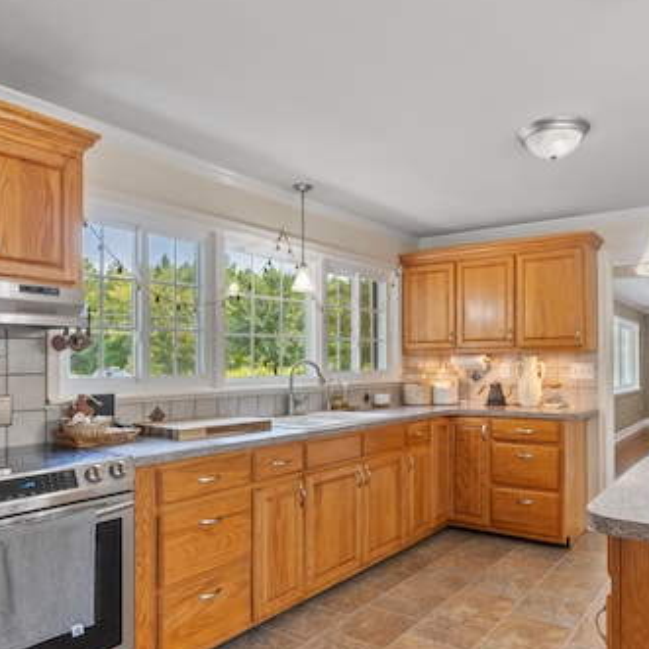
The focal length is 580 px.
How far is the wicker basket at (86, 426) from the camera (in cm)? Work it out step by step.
Edge pixels: (61, 424), (111, 428)
Real span ≈ 20.9 cm
Apparent span = sqrt((111 - 61)^2 + (428 - 424)^2) = 50 px
Distance = focal length * real span / apparent span = 580 * 20.9 / 50 = 242.4 cm
